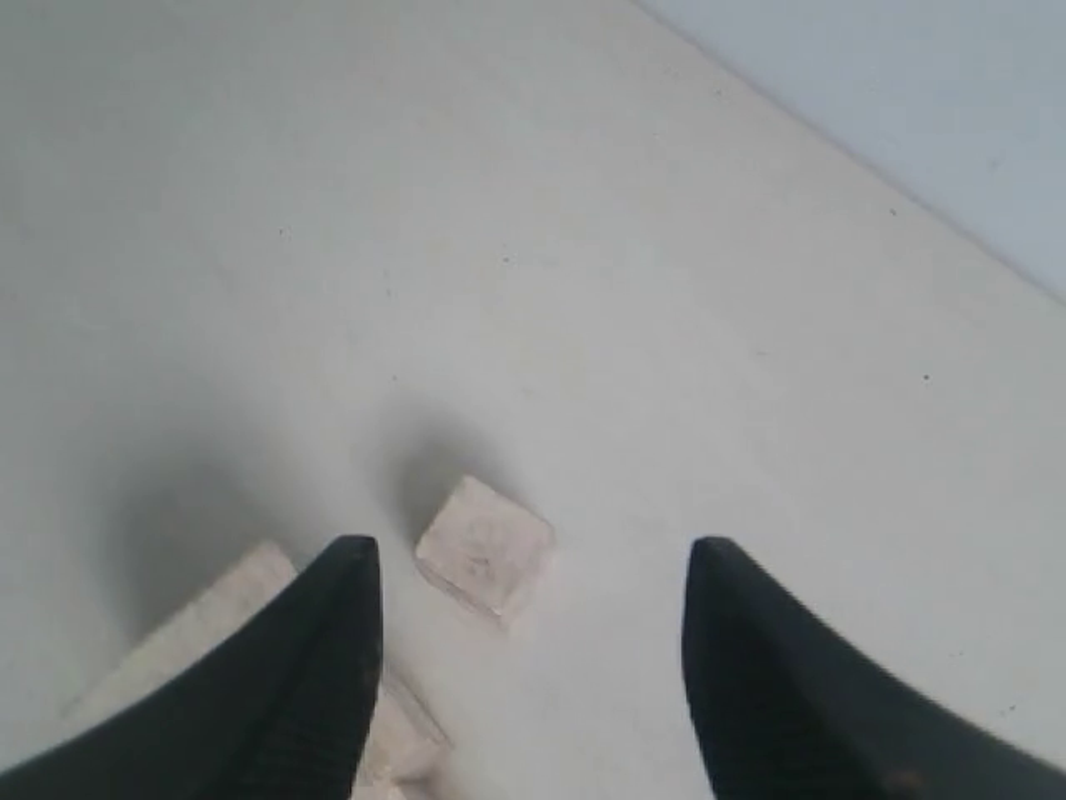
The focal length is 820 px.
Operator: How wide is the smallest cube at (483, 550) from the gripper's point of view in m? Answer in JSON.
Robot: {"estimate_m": 0.04}
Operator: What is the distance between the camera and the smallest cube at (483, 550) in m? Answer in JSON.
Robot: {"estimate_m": 0.30}
